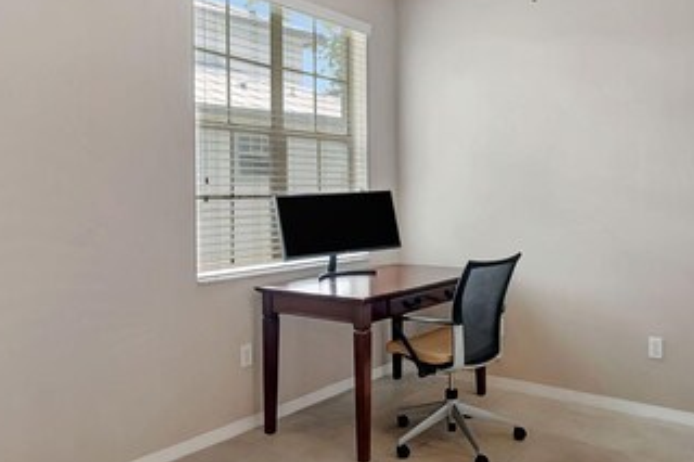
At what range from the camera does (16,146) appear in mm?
2372

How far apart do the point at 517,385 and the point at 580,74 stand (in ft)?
6.31

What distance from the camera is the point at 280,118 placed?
3.47 meters

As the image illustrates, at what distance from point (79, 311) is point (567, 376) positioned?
257cm

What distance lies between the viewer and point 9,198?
92.9 inches

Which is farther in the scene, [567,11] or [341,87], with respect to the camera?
[341,87]

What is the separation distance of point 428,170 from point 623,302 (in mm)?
1518

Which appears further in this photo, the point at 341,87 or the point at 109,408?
the point at 341,87

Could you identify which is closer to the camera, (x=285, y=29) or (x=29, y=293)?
(x=29, y=293)

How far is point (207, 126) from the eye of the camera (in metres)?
3.09

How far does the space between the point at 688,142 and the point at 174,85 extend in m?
2.60

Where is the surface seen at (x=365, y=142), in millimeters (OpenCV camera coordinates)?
(145, -605, 3958)

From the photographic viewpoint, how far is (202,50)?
304cm

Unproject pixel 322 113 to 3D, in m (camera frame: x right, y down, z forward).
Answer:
(-0.14, -0.74, 3.73)

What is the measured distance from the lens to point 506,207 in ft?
11.9

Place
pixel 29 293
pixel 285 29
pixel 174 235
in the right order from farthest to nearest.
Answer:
pixel 285 29
pixel 174 235
pixel 29 293

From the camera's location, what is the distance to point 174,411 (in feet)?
9.60

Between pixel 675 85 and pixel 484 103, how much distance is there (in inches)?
45.0

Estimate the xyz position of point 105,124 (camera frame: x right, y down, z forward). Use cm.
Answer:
(-99, -46, 262)

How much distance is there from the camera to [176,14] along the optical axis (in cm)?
286

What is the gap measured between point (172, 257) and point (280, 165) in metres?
0.89

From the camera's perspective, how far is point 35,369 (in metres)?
2.47

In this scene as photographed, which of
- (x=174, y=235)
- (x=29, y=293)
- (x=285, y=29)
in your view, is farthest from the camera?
(x=285, y=29)
